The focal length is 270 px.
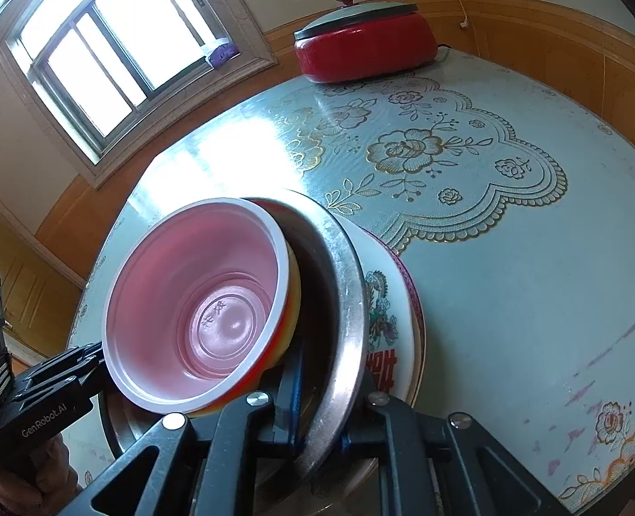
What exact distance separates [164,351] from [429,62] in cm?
67.8

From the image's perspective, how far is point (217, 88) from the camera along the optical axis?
1.126 m

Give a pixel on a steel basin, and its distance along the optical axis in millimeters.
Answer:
(346,300), 92 millimeters

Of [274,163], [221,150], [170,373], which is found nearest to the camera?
[170,373]

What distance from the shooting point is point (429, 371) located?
13.8 centimetres

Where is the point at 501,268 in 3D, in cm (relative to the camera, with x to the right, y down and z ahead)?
(12.7, 0.5, 15.5)

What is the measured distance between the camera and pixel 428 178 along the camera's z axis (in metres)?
0.231

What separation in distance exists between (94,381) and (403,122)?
0.399 meters

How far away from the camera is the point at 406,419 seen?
0.219 feet

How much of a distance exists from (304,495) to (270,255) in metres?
0.111

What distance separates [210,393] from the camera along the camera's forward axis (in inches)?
3.43

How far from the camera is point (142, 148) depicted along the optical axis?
127.0cm

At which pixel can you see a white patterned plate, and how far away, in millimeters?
[391, 314], 115 millimeters

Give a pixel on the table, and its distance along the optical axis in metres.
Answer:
(519, 274), 0.147 metres

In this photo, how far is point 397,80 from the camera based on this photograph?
16.48 inches

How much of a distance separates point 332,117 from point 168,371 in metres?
0.403

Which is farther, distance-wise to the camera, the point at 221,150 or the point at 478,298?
the point at 221,150

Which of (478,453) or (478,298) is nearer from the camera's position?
(478,453)

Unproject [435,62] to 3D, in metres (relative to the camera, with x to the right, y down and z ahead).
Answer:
(0.263, -0.444, 0.447)

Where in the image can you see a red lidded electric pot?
[364, 40]

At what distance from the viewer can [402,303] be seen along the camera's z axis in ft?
0.373
